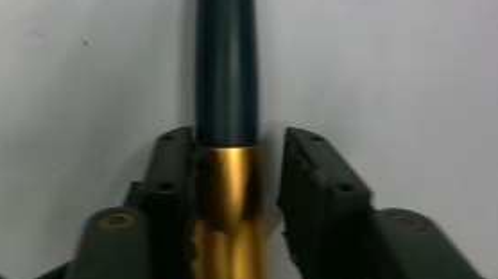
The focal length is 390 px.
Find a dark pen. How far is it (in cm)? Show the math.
Pixel: (226, 42)
Edge pixels: (196, 130), (258, 130)
Apparent size = 258 - 196 = 62 px
Physical size ≈ 1.4 cm
Distance from the camera = focal length × physical size / apparent size = 390 × 1.4 / 62 = 8.8 cm
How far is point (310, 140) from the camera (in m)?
0.090
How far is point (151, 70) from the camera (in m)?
0.110
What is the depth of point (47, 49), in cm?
11.0
